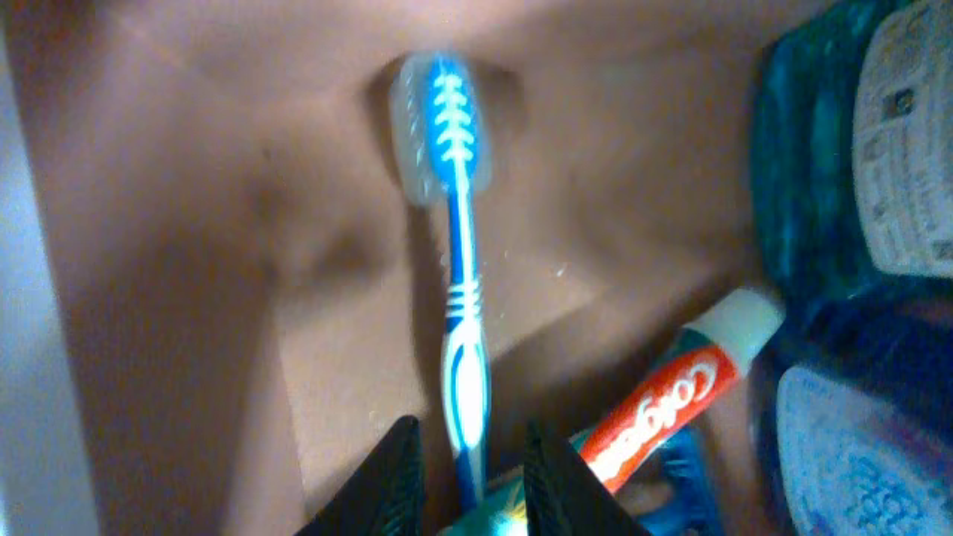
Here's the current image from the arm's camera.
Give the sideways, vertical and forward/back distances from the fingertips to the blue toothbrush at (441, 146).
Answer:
Left by 0.3 inches, up by 1.8 inches, forward by 2.0 inches
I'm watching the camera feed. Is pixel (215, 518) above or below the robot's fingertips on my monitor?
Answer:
Below
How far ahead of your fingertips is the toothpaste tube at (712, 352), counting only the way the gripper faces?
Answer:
About 1.6 inches
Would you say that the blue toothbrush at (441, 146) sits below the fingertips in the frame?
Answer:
No
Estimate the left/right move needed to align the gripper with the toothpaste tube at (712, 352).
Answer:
Right by 2.6 inches
